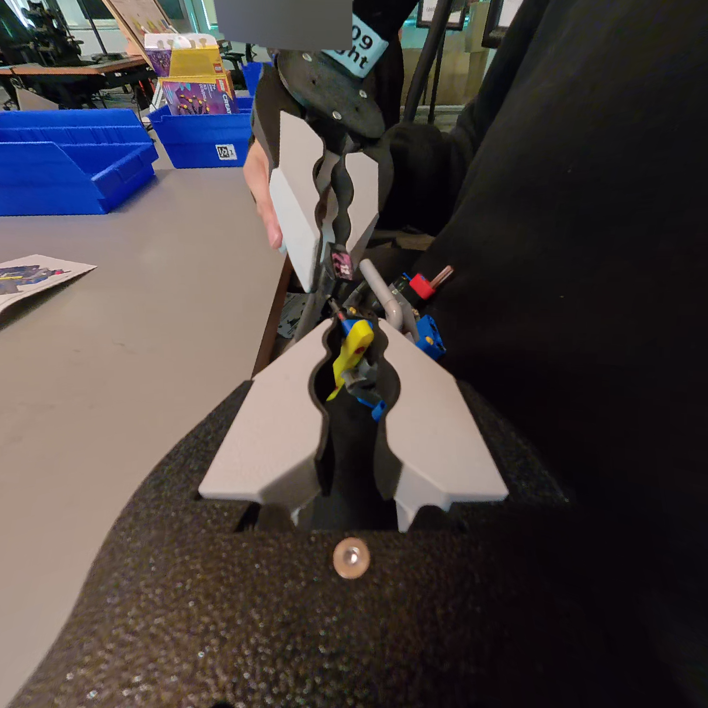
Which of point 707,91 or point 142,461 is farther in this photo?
point 142,461

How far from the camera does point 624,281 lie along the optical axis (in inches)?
3.87

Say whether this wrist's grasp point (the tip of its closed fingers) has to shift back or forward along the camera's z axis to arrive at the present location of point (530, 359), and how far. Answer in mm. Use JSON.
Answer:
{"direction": "back", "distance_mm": 31}

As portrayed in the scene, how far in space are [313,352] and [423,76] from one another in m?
1.098

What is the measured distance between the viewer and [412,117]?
0.876 m

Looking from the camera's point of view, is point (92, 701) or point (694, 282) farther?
point (694, 282)

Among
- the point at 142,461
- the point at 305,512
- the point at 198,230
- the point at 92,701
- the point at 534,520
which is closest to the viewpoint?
the point at 92,701

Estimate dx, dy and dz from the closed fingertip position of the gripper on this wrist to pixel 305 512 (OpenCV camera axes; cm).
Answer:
(-3.1, 11.5, 3.6)

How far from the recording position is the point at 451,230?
0.195m

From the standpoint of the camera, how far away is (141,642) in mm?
41

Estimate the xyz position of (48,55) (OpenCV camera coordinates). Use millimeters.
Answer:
(-2260, -2211, 2198)

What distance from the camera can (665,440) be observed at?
8.1 centimetres

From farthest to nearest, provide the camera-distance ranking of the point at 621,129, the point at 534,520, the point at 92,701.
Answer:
the point at 621,129
the point at 534,520
the point at 92,701

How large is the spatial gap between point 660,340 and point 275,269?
360 millimetres

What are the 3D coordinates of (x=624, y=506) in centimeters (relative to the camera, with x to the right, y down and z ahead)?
(8.4, 4.8, 9.3)

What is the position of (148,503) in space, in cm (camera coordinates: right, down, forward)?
(-4.3, 3.1, 6.2)

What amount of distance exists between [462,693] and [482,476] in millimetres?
37

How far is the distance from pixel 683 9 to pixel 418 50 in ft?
13.737

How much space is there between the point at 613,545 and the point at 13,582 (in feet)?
0.969

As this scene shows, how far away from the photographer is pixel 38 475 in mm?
209

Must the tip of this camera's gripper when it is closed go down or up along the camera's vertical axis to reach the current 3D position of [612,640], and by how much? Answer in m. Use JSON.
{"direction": "down", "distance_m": 0.057}

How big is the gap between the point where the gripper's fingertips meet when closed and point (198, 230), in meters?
0.412

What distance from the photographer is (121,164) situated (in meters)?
0.496

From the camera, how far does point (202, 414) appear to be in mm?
240

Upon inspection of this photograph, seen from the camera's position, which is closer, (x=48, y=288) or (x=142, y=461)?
(x=142, y=461)

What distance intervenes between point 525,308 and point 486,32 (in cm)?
61.6

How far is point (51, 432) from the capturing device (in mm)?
231
